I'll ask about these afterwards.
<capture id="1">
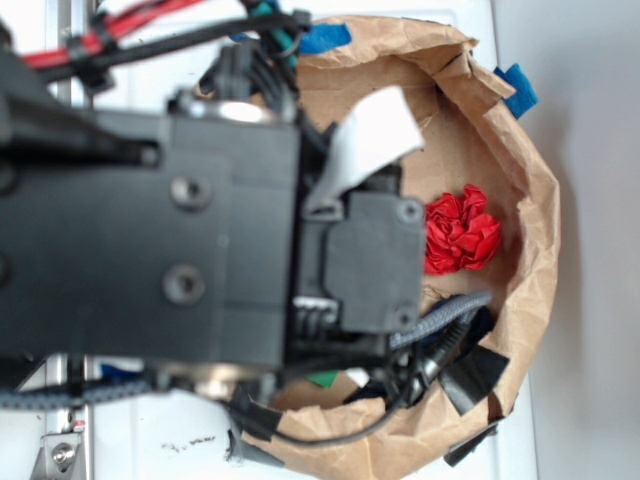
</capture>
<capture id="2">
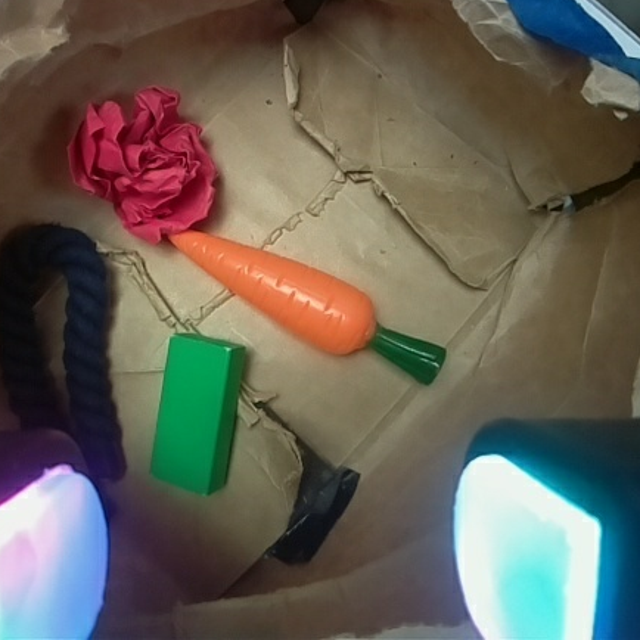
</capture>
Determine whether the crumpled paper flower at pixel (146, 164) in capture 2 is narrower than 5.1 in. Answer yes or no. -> Yes.
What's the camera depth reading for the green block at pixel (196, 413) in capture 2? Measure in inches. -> 7.7 in.
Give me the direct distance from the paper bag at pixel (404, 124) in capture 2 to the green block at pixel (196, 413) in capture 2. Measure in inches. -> 6.5 in.
